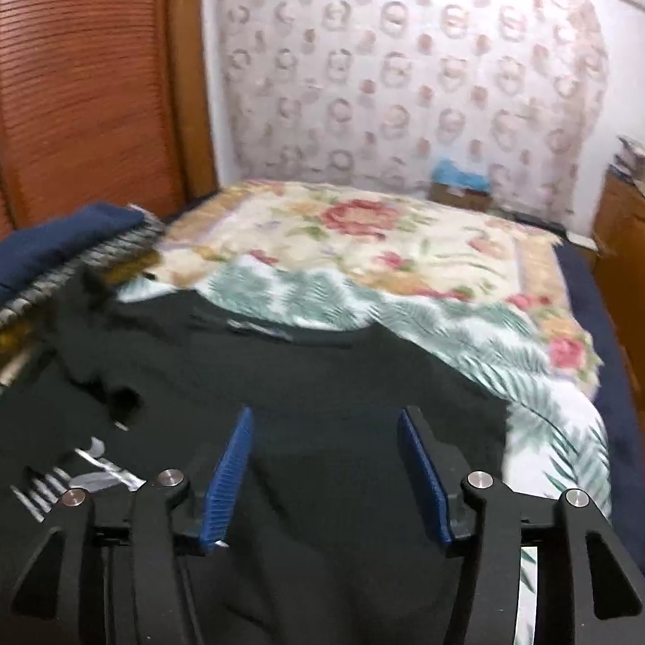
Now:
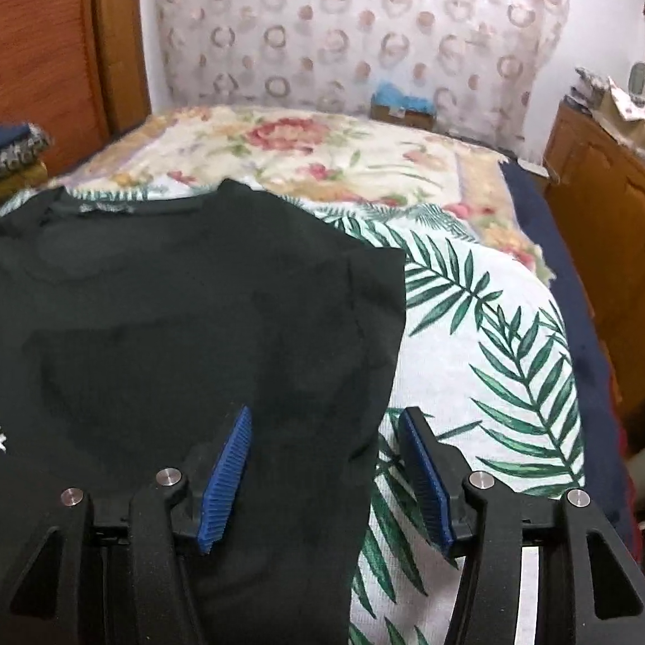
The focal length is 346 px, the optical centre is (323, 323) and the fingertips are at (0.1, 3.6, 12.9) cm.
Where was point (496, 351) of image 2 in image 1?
[559, 462]
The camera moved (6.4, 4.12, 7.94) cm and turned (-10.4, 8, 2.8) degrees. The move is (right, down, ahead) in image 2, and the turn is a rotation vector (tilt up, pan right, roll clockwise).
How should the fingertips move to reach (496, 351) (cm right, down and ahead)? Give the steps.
Match in image 1: (559, 462)
Lens distortion: too large to triangulate
Depth by eye ≈ 15.0 cm
Right of the camera ≈ 8.3 cm
Down from the camera ≈ 1.3 cm
From the fingertips = (right, down, depth) − fingertips = (8.3, 1.3, 15.0) − (0.1, 3.6, 12.9) = (8.2, -2.3, 2.1) cm
Is that point where the fingertips would close? no
